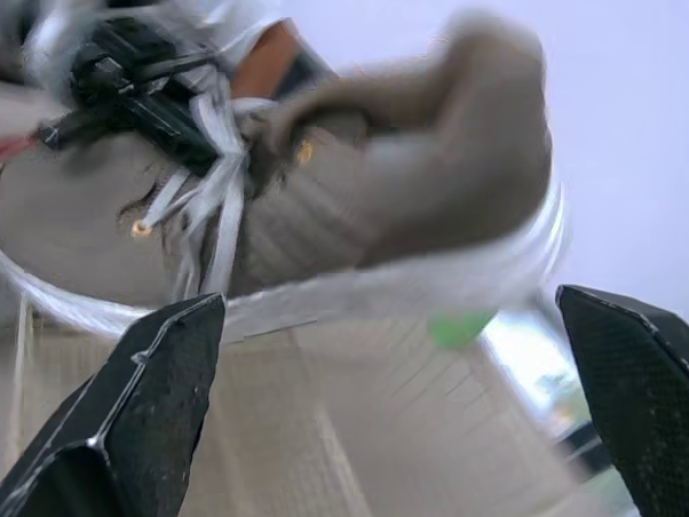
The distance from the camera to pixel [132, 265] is 176 millimetres.
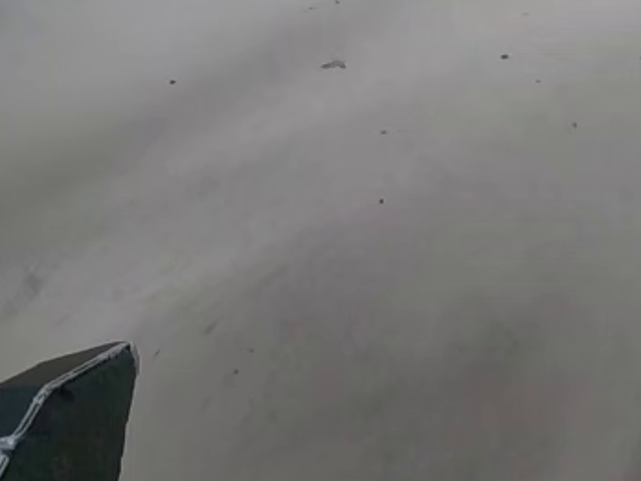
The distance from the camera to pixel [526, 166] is 205 millimetres.
